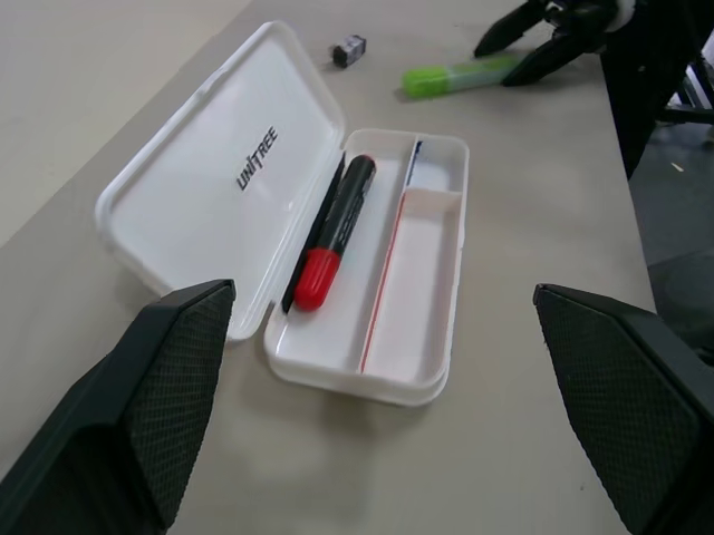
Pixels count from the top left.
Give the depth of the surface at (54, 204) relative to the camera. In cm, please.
It's 30.7 cm away.

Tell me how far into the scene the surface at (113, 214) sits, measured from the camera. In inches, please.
Looks like 6.4 in.

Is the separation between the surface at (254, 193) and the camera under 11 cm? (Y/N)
N

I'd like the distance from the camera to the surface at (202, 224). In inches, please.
8.1 in from the camera.

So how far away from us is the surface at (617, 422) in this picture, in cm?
Close to 7.1 cm.

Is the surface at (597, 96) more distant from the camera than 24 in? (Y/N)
N

